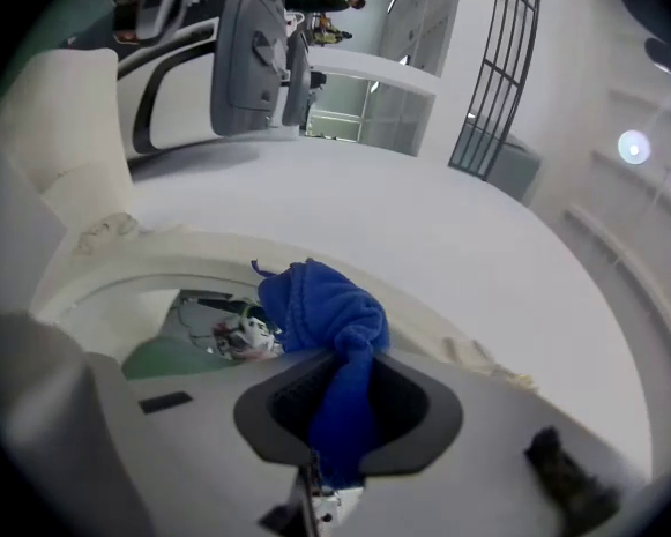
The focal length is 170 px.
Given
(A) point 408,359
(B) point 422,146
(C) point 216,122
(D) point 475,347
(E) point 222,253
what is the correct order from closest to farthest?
(A) point 408,359 → (D) point 475,347 → (E) point 222,253 → (C) point 216,122 → (B) point 422,146

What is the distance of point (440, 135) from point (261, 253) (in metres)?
2.444

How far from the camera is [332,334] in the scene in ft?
0.336

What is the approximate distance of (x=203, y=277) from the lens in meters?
0.187

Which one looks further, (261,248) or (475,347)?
(261,248)

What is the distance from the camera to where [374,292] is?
0.171m

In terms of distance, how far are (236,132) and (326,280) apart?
2.218 ft

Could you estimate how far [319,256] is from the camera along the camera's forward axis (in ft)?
0.643

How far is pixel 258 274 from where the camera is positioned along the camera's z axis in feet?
0.599

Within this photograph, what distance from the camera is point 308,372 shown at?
0.252ft

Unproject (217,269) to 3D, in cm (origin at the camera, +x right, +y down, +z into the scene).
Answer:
(-13.5, 0.2, 18.2)

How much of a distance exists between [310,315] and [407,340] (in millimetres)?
95

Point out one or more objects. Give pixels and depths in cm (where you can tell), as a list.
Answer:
- cloth (327, 306): 10.6 cm
- glass (165, 341)

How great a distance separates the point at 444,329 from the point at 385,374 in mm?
102

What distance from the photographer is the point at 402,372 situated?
7.2 centimetres

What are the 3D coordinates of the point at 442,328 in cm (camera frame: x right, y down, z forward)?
(10.2, 5.9, 14.6)

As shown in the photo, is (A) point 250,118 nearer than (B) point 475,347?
No

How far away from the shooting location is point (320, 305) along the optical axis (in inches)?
4.22
